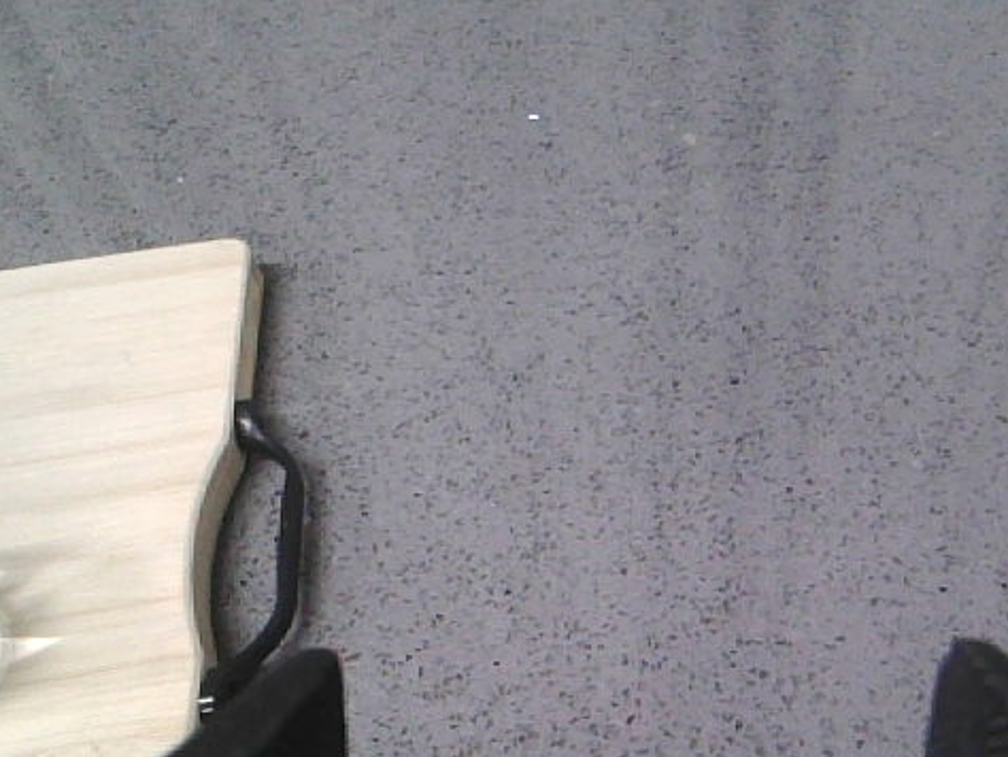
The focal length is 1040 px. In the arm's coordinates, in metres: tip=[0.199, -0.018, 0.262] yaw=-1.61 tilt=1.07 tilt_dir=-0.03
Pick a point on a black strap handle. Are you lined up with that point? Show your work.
Black strap handle: at (226, 679)
Where the gripper would land if it went straight down: below the image
Offset right in the image ≈ -0.118 m
Offset up in the image ≈ 0.083 m
Image right, in the arm's axes = (cos(yaw), sin(yaw)) = (cos(-1.61), sin(-1.61)) = (-0.039, -0.999)
Image up, in the arm's axes = (-sin(yaw), cos(yaw)) = (0.999, -0.039)
Move = offset right × image right + offset up × image up = -0.118 × (-0.039, -0.999) + 0.083 × (0.999, -0.039) = (0.088, 0.115) m
Target = tip + move = (0.199, -0.018) + (0.088, 0.115) = (0.287, 0.097) m
Distance to move = √(0.088² + 0.115²) = 0.145 m
Lined up (within 0.02 m)? 0.145 ≥ 0.02, so no
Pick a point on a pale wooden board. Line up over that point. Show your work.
Pale wooden board: at (107, 366)
Where the gripper would land if it went straight down: below the image
Offset right in the image ≈ -0.183 m
Offset up in the image ≈ 0.198 m
Image right, in the arm's axes = (cos(yaw), sin(yaw)) = (cos(-1.61), sin(-1.61)) = (-0.039, -0.999)
Image up, in the arm's axes = (-sin(yaw), cos(yaw)) = (0.999, -0.039)
Move = offset right × image right + offset up × image up = -0.183 × (-0.039, -0.999) + 0.198 × (0.999, -0.039) = (0.205, 0.175) m
Target = tip + move = (0.199, -0.018) + (0.205, 0.175) = (0.404, 0.157) m
Distance to move = √(0.205² + 0.175²) = 0.270 m
Already lined up (within 0.02 m)? 0.270 ≥ 0.02, so no
